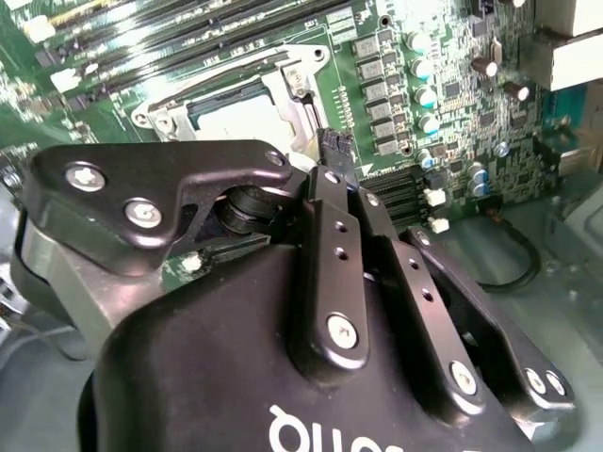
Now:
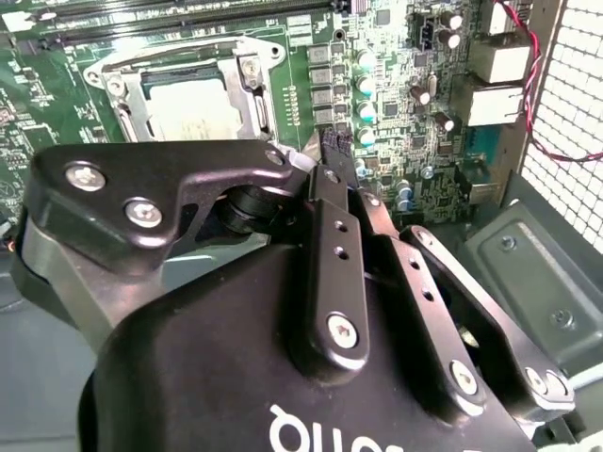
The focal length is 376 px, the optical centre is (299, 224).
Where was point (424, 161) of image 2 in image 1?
[496, 138]
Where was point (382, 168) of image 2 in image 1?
[449, 154]
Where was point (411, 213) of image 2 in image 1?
[487, 196]
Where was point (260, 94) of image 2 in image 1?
[310, 102]
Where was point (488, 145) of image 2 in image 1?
[572, 106]
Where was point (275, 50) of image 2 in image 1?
[318, 52]
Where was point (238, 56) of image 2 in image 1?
[282, 67]
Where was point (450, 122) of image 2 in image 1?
[525, 90]
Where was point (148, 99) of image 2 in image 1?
[197, 129]
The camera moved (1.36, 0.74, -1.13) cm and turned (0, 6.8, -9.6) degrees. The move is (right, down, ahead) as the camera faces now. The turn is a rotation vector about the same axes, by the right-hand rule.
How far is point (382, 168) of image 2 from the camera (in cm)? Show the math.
Match in image 1: (449, 154)
Lens distortion: small
Corrected for the turn = (449, 154) rotated by (0, -6.8, 9.6) degrees = (409, 178)
Disparity in x = 409 - 382 = 27 px
Pixels from centre = 409 - 299 = 110 px
Depth = (focal length * move right - pixels from centre * move ahead) / disparity = (376 * 1.36 - 110 * (-1.13)) / 27 = (511.36 - (-124.3)) / 27 = 635.66 / 27 = 23.5 cm
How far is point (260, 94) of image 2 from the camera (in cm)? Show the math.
Match in image 1: (310, 102)
Lens distortion: small
Corrected for the turn = (310, 102) rotated by (0, -6.8, 9.6) degrees = (286, 102)
Disparity in x = 286 - 260 = 26 px
Pixels from centre = 286 - 299 = -13 px
Depth = (focal length * move right - pixels from centre * move ahead) / disparity = (376 * 1.36 - (-13) * (-1.13)) / 26 = (511.36 - 14.69) / 26 = 496.67 / 26 = 19.1 cm
